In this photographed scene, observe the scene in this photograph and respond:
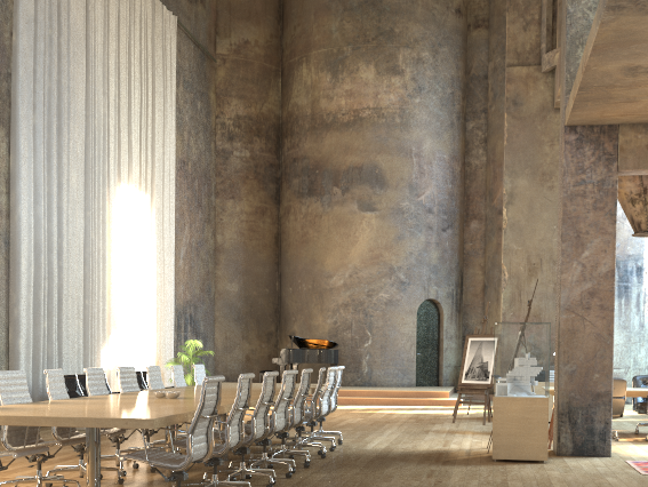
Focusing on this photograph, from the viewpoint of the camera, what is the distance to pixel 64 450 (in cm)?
1157

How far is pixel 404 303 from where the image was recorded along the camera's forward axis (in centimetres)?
2587

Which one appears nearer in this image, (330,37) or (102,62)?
(102,62)

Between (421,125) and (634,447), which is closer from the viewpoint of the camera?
(634,447)

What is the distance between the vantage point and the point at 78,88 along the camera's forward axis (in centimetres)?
1773

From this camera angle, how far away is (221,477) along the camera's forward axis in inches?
365

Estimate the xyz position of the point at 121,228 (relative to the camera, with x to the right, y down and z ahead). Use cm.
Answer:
(-389, -29, 1942)

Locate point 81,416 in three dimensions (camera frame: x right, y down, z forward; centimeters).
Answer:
(-157, 111, 635)

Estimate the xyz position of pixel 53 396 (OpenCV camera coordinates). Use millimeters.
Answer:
(-2358, 1315, 8569)

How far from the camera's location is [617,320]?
24.9m

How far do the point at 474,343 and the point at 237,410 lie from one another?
10272 mm

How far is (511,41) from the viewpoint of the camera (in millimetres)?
19489

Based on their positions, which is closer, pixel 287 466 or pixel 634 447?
pixel 287 466

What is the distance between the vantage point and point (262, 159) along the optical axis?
27.8m

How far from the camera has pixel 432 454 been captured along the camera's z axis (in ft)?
38.4

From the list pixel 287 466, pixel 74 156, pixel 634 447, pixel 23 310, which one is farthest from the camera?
pixel 74 156

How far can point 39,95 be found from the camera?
16140 mm

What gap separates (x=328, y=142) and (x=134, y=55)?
721cm

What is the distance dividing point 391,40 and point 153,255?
9128 mm

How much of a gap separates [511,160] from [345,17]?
9114 millimetres

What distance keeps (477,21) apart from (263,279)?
8891 millimetres

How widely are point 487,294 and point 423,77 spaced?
5.83m

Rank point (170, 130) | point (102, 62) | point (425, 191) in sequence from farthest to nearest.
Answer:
point (425, 191)
point (170, 130)
point (102, 62)
